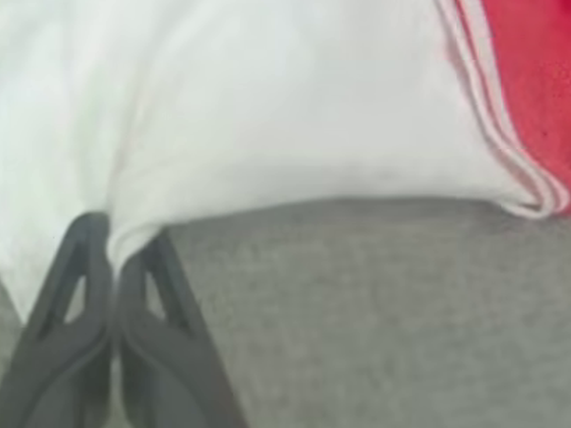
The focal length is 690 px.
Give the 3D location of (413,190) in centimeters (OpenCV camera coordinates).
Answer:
(2.8, -0.6, 16.2)

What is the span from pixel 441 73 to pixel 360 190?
4.0 cm

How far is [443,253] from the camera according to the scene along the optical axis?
163mm

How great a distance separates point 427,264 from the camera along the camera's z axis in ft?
0.53

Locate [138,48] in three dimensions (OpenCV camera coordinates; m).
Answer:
(-0.031, -0.036, 0.142)

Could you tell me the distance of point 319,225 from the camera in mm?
154

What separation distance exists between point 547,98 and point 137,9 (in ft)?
0.35

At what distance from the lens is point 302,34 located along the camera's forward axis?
0.528 feet

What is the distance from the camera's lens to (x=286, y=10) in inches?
6.36

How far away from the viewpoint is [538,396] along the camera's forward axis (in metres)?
0.16

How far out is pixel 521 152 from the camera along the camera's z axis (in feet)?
0.57

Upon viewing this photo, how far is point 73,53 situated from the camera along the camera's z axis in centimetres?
13.8

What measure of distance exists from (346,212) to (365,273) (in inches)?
0.55

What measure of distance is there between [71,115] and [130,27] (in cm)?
2.5

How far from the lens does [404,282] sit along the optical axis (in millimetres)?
158

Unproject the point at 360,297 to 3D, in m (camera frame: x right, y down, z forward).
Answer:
(0.015, 0.018, 0.153)
